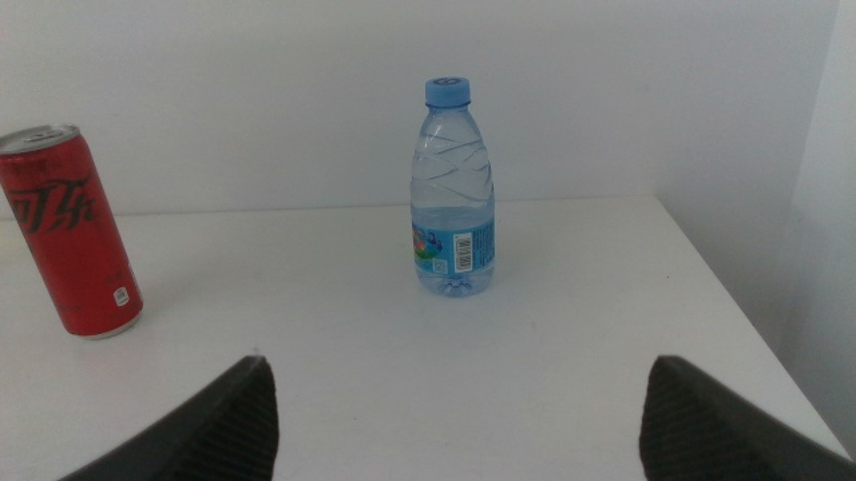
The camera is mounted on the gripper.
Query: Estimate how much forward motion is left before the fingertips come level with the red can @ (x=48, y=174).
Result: 28.3 centimetres
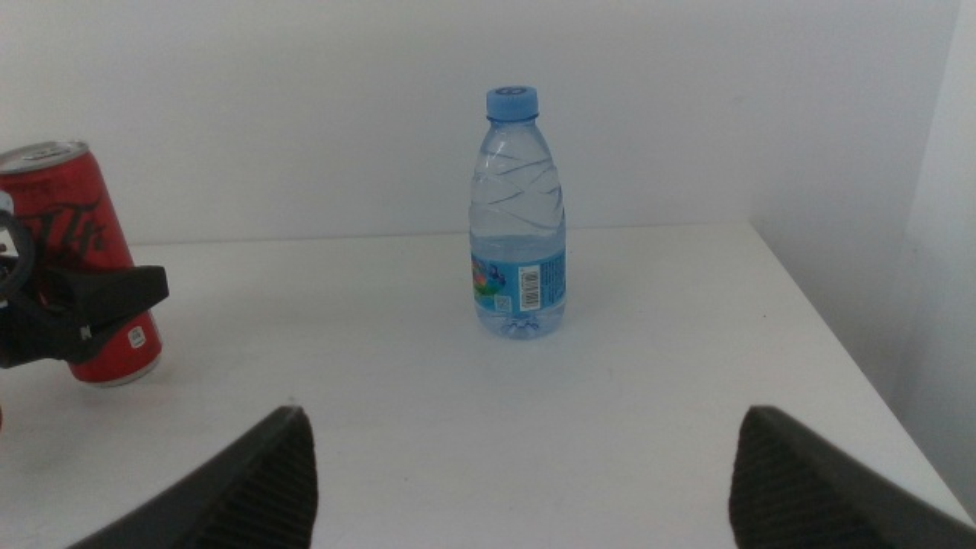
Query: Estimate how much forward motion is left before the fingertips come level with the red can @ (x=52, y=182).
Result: 27.8 centimetres
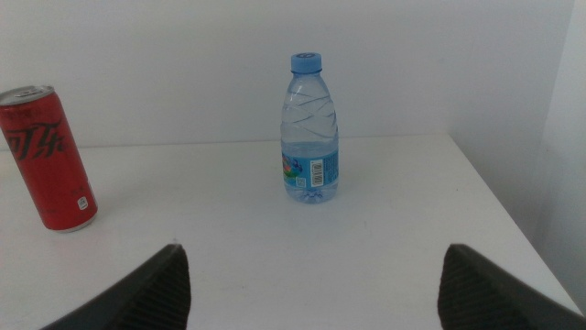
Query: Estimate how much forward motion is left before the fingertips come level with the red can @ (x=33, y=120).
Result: 28.3 centimetres
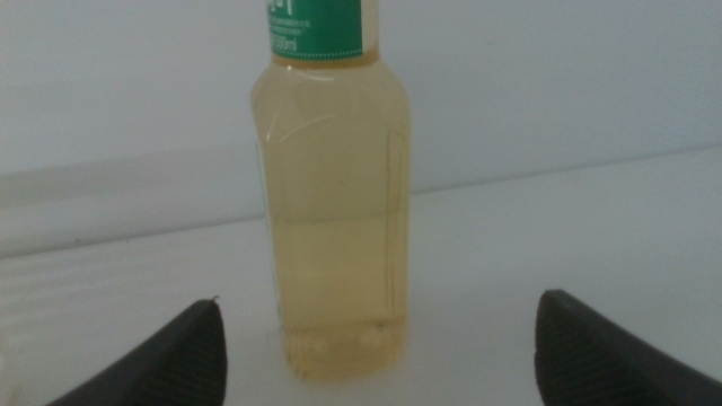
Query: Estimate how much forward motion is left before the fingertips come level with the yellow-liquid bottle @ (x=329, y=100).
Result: 8.8 centimetres
